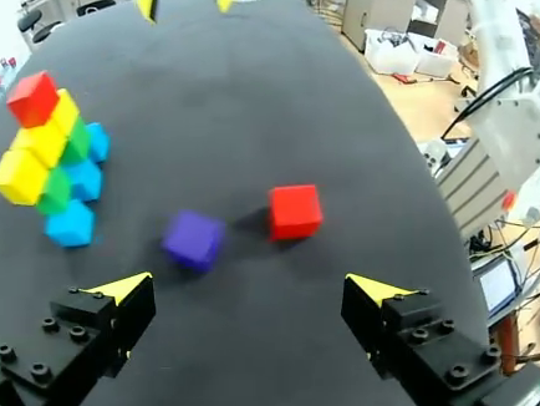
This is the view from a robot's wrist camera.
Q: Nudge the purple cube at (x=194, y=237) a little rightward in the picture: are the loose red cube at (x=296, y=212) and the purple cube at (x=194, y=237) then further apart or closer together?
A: Closer together
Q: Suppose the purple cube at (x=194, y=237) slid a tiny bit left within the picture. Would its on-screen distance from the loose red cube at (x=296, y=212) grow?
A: Yes
